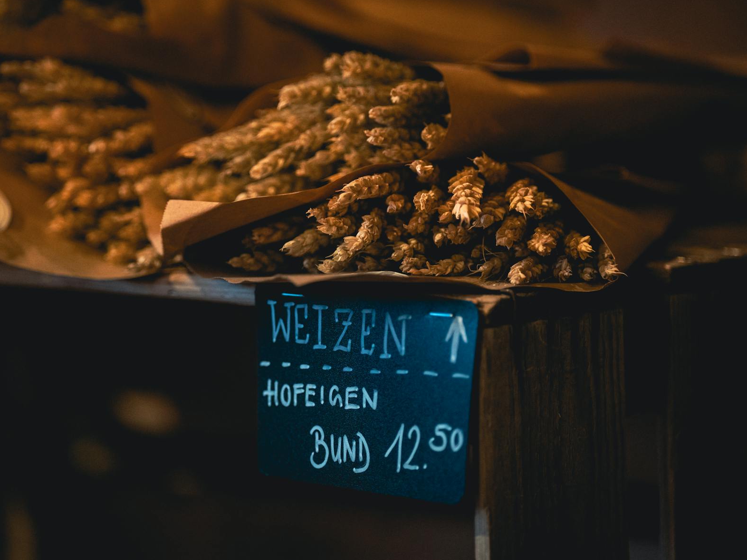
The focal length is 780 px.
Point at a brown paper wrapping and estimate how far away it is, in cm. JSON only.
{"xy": [595, 210], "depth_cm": 36.1}
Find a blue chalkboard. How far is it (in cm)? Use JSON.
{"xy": [366, 391], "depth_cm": 33.9}
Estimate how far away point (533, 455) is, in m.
0.333
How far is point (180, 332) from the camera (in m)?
0.627
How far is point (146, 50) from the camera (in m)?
0.518
